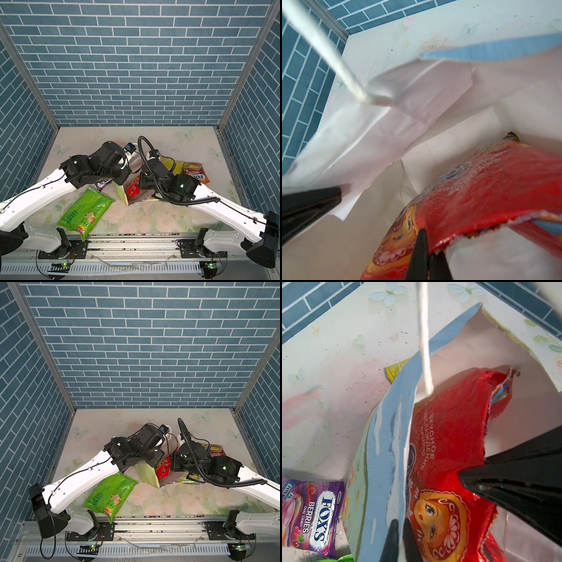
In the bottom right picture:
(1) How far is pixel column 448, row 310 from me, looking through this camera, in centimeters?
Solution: ~51.2 cm.
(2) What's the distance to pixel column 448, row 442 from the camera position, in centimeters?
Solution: ~13.4 cm.
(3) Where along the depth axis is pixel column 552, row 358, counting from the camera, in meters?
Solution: ~0.487 m.
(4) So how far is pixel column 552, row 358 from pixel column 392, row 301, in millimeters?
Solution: ~476 mm.
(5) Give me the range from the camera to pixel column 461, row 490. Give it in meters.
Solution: ~0.126 m.
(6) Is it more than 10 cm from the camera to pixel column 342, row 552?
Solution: Yes.
